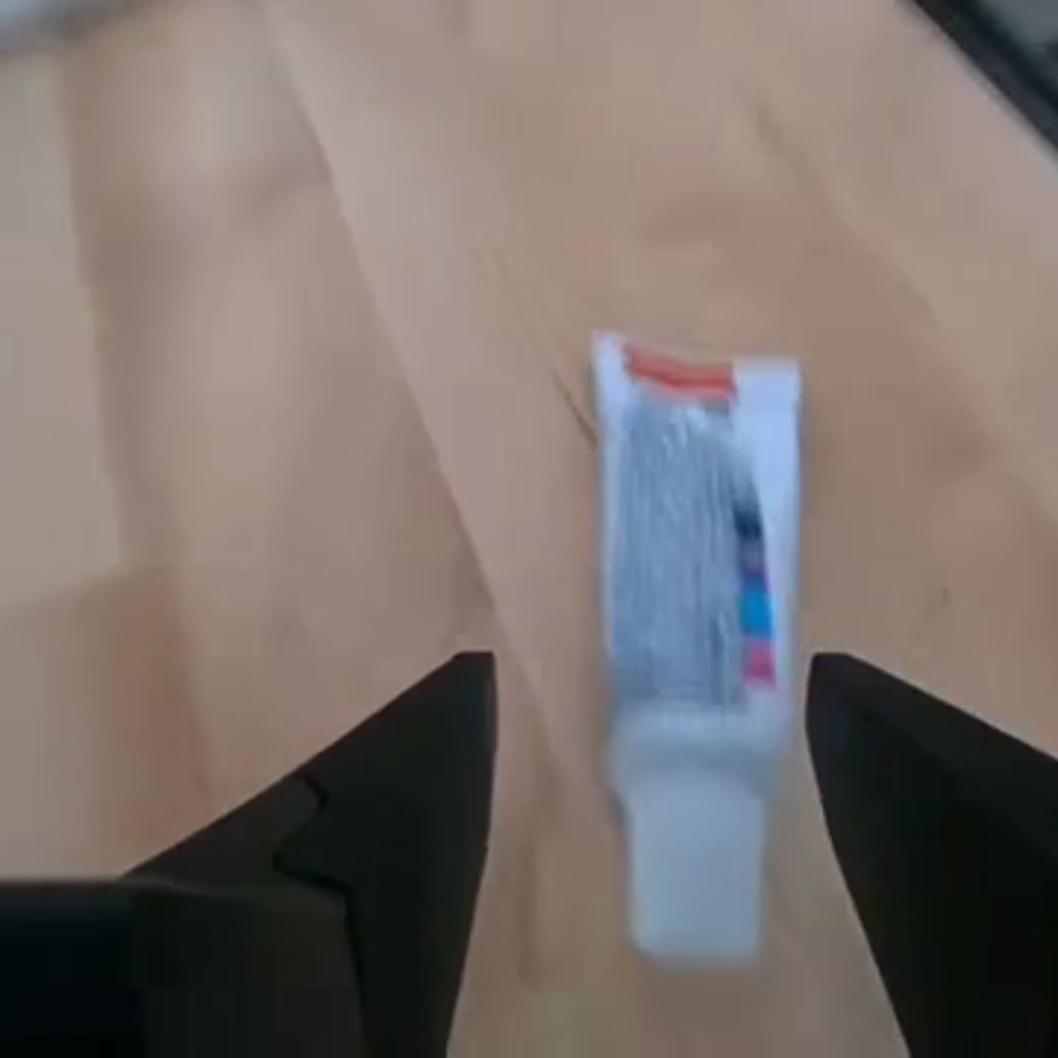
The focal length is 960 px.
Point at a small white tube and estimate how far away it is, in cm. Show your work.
Location: (689, 636)
Edge pixels: (606, 648), (792, 648)
Span in pixels = 792 - 606 = 186 px
Actual span ~ 2.7 cm
Depth = focal length * actual span / span in pixels = 960 * 2.7 / 186 = 13.9 cm
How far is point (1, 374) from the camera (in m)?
0.166
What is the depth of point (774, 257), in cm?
18.8
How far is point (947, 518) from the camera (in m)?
0.157
